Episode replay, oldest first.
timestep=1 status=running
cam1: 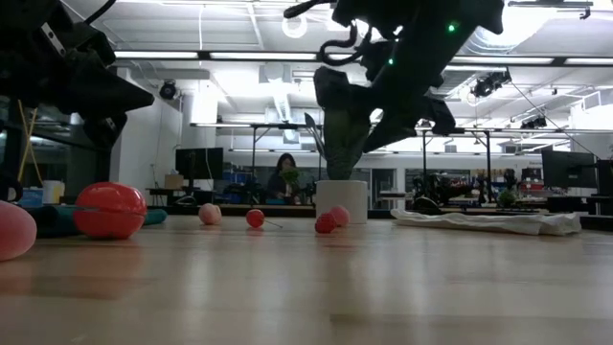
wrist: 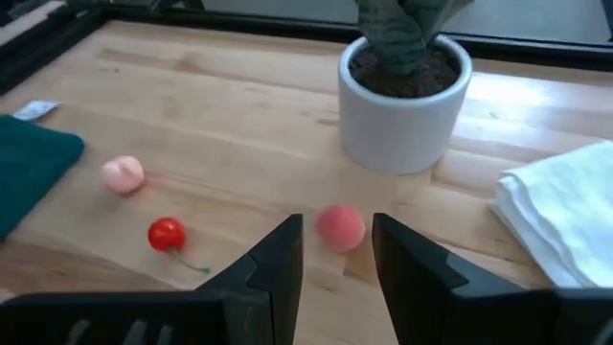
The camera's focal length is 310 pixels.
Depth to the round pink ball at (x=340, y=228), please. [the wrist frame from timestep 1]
It's roughly 203mm from the lens.

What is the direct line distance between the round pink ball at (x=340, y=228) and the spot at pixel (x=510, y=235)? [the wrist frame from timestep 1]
Looks like 121mm.

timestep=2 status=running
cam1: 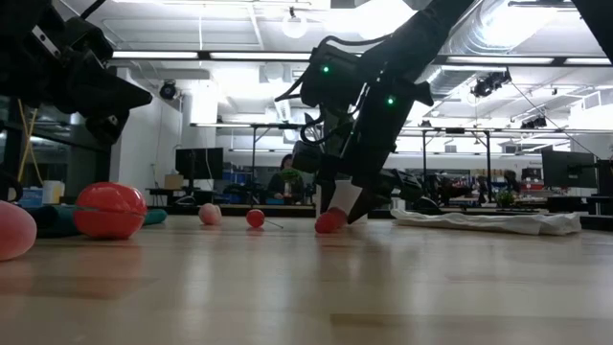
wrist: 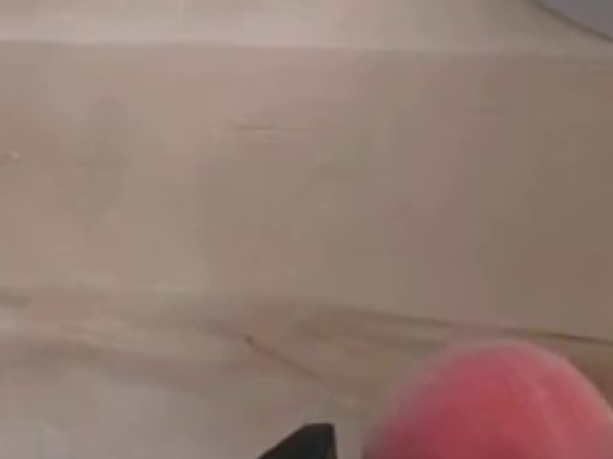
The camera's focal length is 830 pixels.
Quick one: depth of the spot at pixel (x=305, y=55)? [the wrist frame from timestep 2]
The depth is 154mm.

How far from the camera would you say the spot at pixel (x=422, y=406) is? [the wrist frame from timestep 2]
Roughly 98mm from the viewpoint.

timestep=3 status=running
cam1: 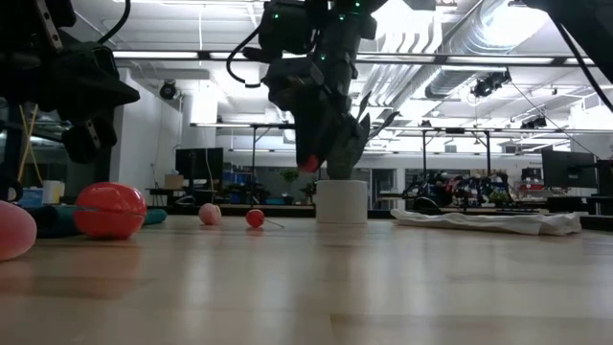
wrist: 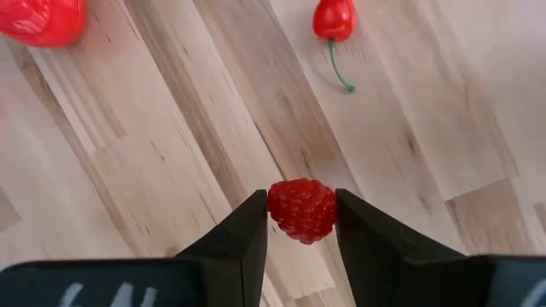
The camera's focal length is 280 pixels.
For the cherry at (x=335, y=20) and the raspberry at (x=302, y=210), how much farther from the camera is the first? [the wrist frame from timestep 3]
The cherry at (x=335, y=20) sits 51mm further back.

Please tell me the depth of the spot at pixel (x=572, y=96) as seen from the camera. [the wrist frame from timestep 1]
292mm from the camera.

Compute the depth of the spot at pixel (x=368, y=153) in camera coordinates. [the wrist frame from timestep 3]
Depth: 168mm.

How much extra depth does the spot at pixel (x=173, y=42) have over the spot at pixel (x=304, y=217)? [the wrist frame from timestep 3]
The spot at pixel (x=173, y=42) is 86mm farther back.

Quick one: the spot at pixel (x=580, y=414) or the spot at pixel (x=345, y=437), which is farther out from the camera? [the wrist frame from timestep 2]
I think the spot at pixel (x=345, y=437).

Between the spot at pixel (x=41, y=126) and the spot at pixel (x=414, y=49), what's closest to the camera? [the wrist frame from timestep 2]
The spot at pixel (x=414, y=49) is the nearer one.

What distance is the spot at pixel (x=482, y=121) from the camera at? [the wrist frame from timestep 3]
Estimated at 153mm.

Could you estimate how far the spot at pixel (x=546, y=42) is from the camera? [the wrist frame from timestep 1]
The spot at pixel (x=546, y=42) sits about 327mm away.

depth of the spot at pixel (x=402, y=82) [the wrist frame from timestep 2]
145mm.

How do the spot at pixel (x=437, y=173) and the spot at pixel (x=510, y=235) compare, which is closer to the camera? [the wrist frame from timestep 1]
I'd say the spot at pixel (x=510, y=235).

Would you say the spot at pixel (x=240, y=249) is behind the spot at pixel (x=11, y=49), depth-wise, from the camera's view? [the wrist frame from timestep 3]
Nope.

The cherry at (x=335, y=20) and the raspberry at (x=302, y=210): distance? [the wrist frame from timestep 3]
Best guess: 106mm.

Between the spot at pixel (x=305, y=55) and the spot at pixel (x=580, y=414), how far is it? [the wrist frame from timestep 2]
It's about 86mm.

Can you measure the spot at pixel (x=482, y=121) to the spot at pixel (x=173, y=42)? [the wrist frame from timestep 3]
Around 193mm, point to point.

